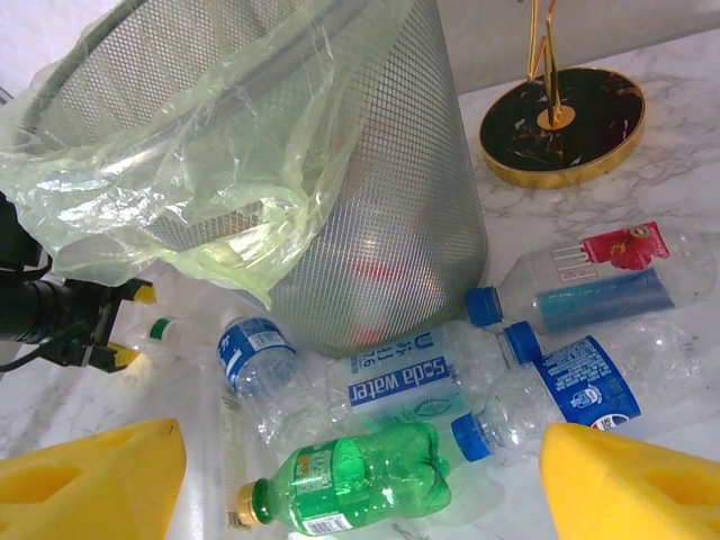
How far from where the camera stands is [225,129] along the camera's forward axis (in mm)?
164

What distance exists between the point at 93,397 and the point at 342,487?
0.394 meters

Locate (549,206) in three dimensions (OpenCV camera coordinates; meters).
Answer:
(0.179, -0.064, 0.416)

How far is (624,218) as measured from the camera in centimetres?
37.6

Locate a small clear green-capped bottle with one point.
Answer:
(162, 331)

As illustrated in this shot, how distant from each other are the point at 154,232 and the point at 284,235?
0.202 ft

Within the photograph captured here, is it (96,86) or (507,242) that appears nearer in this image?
(96,86)

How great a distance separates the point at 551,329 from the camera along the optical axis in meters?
0.332

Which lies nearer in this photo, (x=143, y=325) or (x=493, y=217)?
(x=493, y=217)

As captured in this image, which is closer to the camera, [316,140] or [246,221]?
[316,140]

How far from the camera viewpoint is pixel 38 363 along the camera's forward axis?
622 mm

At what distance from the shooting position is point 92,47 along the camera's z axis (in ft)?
1.034

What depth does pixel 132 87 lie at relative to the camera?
33.4 cm

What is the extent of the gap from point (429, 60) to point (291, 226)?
113 millimetres

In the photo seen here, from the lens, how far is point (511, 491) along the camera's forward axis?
0.302m

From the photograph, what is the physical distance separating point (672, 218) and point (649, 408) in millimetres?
164

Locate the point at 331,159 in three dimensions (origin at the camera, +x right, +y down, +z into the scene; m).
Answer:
(-0.013, -0.051, 0.197)

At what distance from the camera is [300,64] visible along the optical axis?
0.162m

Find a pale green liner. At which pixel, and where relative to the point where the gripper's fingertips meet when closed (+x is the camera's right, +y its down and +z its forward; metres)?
(264, 146), offset (-0.038, -0.086, 0.079)
